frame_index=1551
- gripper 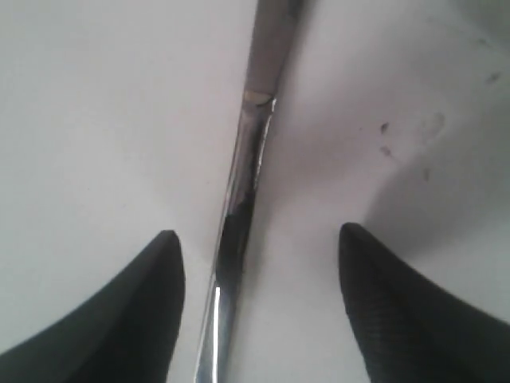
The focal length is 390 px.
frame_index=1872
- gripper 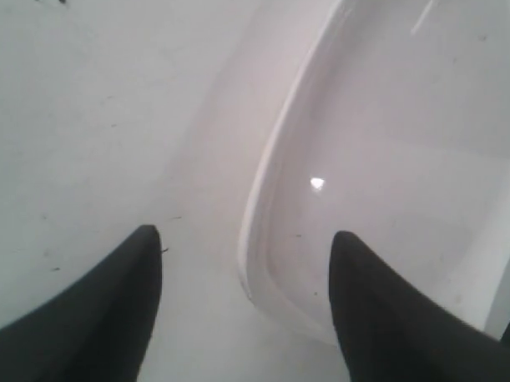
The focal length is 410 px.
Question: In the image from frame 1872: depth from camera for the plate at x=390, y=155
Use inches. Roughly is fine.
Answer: about 10 inches

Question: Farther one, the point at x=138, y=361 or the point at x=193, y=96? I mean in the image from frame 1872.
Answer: the point at x=193, y=96

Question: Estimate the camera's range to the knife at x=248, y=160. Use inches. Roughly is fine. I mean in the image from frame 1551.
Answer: about 6 inches

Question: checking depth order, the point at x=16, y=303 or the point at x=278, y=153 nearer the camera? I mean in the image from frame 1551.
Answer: the point at x=278, y=153

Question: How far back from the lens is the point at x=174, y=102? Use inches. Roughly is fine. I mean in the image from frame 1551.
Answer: about 6 inches

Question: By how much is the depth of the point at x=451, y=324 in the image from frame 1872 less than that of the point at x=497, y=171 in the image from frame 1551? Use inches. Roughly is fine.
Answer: 2 inches

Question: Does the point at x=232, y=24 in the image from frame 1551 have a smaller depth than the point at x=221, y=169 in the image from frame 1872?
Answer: yes

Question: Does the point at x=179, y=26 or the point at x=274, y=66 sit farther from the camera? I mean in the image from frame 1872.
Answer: the point at x=274, y=66

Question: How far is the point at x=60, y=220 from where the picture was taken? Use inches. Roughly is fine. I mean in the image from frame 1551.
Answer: about 6 inches

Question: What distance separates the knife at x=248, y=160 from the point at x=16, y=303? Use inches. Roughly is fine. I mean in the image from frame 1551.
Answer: about 5 inches

